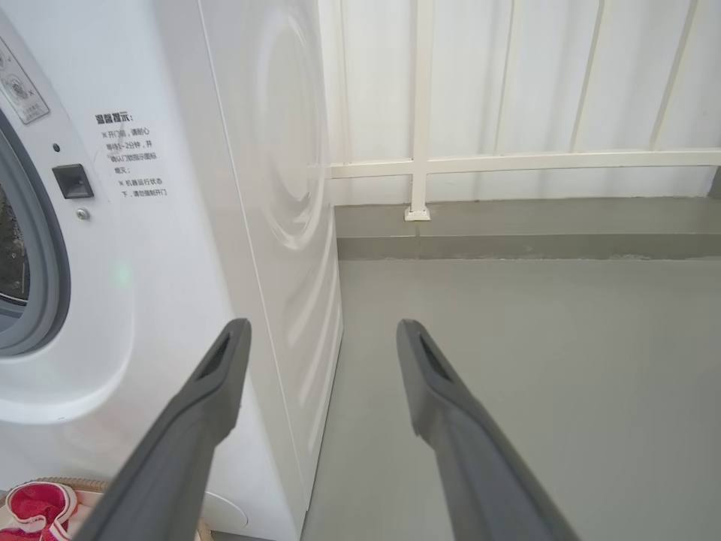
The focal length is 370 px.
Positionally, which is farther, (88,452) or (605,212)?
(605,212)

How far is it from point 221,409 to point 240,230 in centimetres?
18.7

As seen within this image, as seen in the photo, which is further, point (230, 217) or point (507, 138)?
point (507, 138)

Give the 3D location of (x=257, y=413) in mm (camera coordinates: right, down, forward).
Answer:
(-82, 115, 288)

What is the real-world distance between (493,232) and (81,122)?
97.7 centimetres

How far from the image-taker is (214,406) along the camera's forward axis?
0.235ft

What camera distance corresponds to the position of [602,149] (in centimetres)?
103.7

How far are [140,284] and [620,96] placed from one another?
45.80 inches

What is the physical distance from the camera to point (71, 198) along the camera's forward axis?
22.0 cm

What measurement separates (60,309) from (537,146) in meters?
1.105

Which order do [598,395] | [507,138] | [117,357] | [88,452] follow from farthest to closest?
1. [507,138]
2. [598,395]
3. [88,452]
4. [117,357]

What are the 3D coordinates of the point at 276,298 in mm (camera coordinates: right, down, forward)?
(-75, 25, 319)

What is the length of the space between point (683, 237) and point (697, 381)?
1.562 feet

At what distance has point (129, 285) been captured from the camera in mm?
234

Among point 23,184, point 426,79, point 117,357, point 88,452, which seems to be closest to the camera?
point 23,184

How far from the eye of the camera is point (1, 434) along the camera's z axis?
0.357 m

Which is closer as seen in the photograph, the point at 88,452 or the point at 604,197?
the point at 88,452

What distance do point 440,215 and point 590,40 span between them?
1.711 ft

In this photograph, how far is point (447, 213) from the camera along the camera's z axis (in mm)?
1097

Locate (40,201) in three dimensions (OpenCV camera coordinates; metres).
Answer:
(-0.219, -0.047, 0.223)

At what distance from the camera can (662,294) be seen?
2.777ft

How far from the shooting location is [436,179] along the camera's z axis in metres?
1.127

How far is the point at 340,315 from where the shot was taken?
713 millimetres
